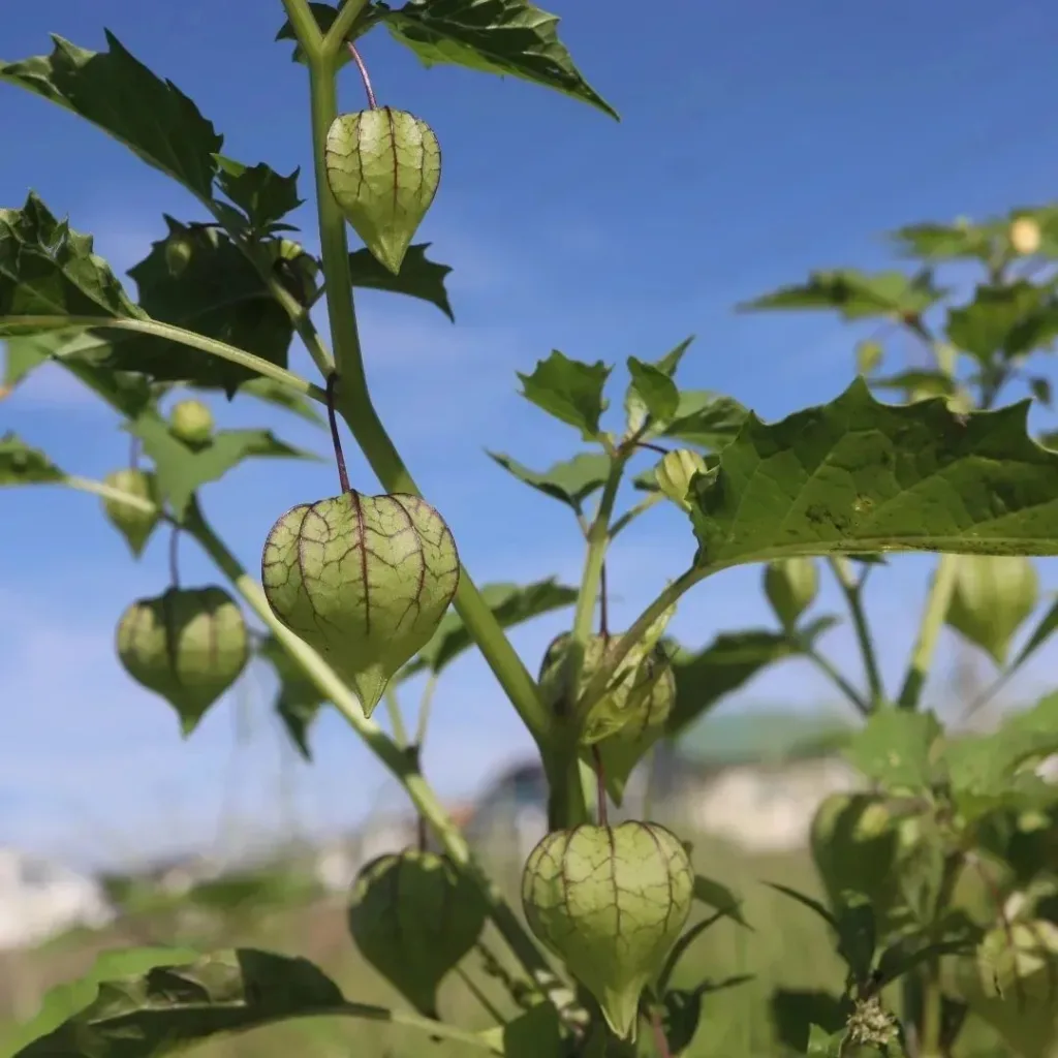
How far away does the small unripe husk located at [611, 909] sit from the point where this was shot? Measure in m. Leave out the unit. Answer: 0.266
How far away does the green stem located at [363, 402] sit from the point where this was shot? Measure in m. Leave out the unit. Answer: 0.269
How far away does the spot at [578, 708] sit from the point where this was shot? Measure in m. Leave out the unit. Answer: 0.276
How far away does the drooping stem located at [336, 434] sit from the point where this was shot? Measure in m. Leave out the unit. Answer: 0.262
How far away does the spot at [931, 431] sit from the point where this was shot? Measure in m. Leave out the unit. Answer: 0.238
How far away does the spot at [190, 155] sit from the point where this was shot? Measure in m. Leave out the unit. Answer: 0.290
